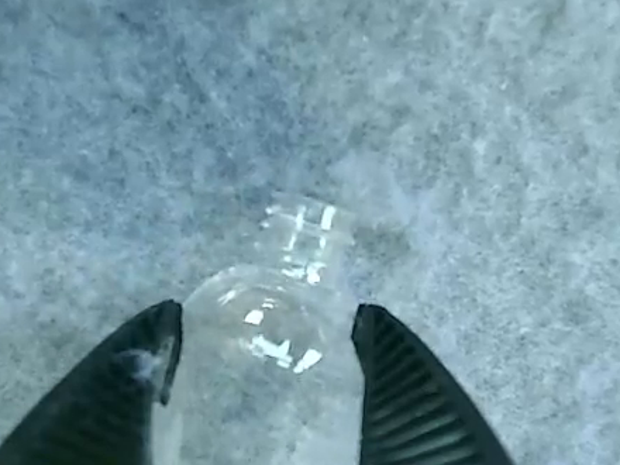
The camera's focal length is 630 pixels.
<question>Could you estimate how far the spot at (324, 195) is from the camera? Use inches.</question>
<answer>roughly 5.3 inches</answer>
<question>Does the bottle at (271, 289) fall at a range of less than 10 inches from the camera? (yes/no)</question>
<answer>yes</answer>
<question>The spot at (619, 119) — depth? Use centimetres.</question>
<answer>roughly 13.6 centimetres</answer>
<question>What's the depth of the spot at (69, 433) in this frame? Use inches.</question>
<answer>roughly 3.4 inches</answer>
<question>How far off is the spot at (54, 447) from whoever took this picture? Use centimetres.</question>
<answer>roughly 8.4 centimetres</answer>
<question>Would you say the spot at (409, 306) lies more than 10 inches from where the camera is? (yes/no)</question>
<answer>no</answer>
